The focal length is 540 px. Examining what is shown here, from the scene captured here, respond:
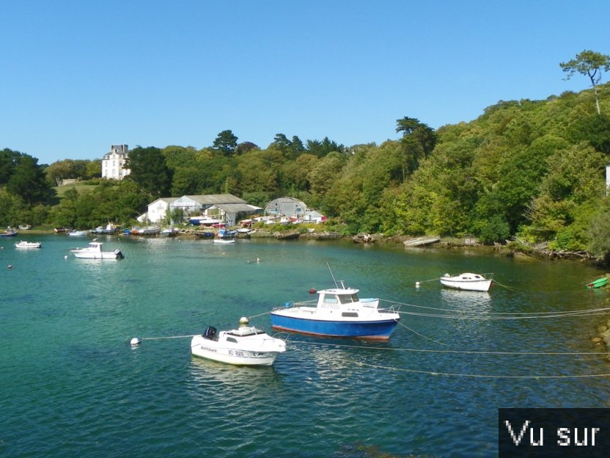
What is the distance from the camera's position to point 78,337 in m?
36.8

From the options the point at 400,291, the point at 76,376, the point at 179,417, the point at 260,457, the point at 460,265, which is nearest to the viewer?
the point at 260,457

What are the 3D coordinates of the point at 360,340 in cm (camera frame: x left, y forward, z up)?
(-359, 3488, -719)

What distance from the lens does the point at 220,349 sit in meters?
30.5

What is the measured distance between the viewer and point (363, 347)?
3341cm

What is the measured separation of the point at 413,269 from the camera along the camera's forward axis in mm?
65480

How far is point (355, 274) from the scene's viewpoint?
62.9m

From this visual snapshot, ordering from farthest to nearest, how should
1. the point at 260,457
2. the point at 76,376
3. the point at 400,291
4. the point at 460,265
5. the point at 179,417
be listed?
the point at 460,265 → the point at 400,291 → the point at 76,376 → the point at 179,417 → the point at 260,457

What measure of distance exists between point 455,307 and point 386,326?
40.1 feet

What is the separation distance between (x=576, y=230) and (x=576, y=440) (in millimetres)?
55228

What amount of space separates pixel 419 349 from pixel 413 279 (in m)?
26.1

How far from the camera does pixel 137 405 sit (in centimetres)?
2497

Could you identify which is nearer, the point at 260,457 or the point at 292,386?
the point at 260,457

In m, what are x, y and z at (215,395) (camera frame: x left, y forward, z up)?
(4.20, 25.93, -7.91)

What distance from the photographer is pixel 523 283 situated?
52.9 metres

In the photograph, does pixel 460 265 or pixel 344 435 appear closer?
pixel 344 435

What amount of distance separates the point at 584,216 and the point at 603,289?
81.3 ft

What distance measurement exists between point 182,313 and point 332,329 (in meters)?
14.4

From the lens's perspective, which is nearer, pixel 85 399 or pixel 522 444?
pixel 522 444

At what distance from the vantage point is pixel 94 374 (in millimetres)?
29218

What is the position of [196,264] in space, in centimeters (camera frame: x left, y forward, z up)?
(1505, 7616, -495)

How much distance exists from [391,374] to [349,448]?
875 centimetres

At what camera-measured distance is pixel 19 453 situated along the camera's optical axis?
2095 centimetres
